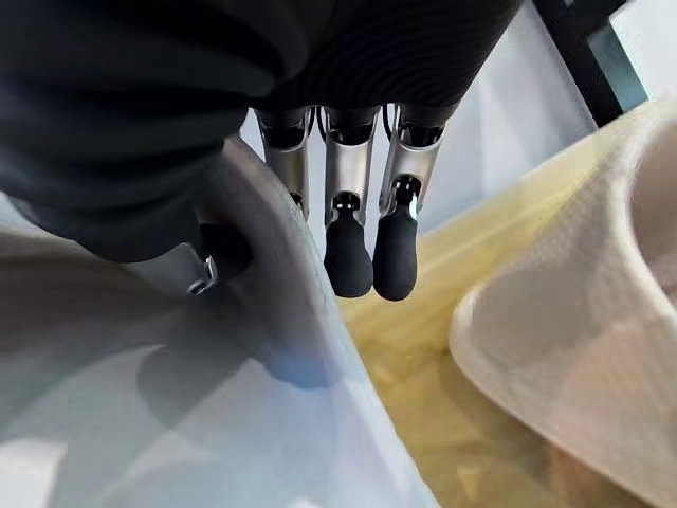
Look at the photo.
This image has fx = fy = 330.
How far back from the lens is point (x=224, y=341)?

13.4 cm

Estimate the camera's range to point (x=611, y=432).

14.8 cm

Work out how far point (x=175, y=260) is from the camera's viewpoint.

8.5 cm

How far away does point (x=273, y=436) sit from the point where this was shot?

12.2 cm

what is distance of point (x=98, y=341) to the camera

12.8 cm

